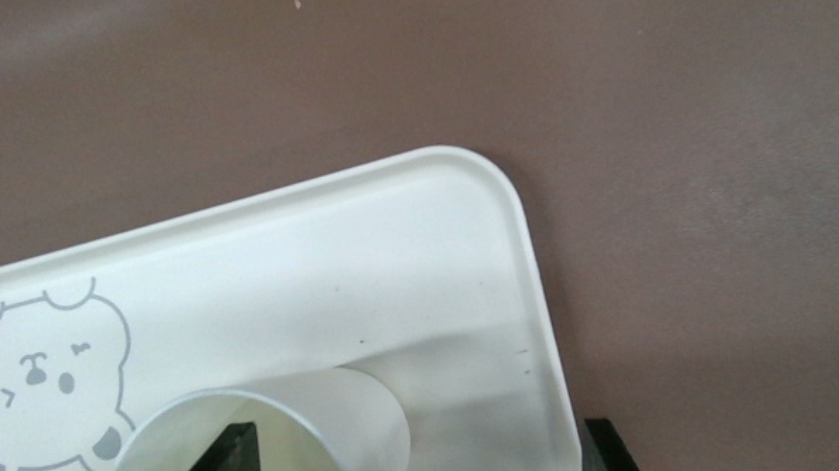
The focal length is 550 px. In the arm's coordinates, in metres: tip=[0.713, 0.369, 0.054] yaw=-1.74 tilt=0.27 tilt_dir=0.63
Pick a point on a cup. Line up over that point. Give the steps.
Cup: pixel (334, 443)
Spot straight below the gripper: (455, 389)
Gap right in the picture ≈ -0.019 m
Gap up in the picture ≈ 0.000 m
Picture right, in the arm's axes = (cos(yaw), sin(yaw)) = (cos(-1.74), sin(-1.74)) = (-0.168, -0.986)
Picture up, in the arm's axes = (-sin(yaw), cos(yaw)) = (0.986, -0.168)
Move = gap right * picture right + gap up * picture up = -0.019 * (-0.168, -0.986) + 0.000 * (0.986, -0.168) = (0.003, 0.019) m
New position = tip + move = (0.713, 0.369) + (0.003, 0.019) = (0.716, 0.388) m
Distance to move = sqrt(0.003^2 + 0.019^2) = 0.019 m
Lined up before moving (within 0.02 m)? 0.019 < 0.02, so yes
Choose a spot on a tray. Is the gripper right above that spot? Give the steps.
Tray: pixel (391, 269)
Spot straight below the gripper: (455, 389)
Gap right in the picture ≈ -0.026 m
Gap up in the picture ≈ 0.048 m
Picture right, in the arm's axes = (cos(yaw), sin(yaw)) = (cos(-1.74), sin(-1.74)) = (-0.168, -0.986)
Picture up, in the arm's axes = (-sin(yaw), cos(yaw)) = (0.986, -0.168)
Move = gap right * picture right + gap up * picture up = -0.026 * (-0.168, -0.986) + 0.048 * (0.986, -0.168) = (0.052, 0.018) m
New position = tip + move = (0.713, 0.369) + (0.052, 0.018) = (0.765, 0.387) m
Distance to move = sqrt(0.052^2 + 0.018^2) = 0.055 m
Lined up (within 0.02 m)? 0.055 >= 0.02, so no
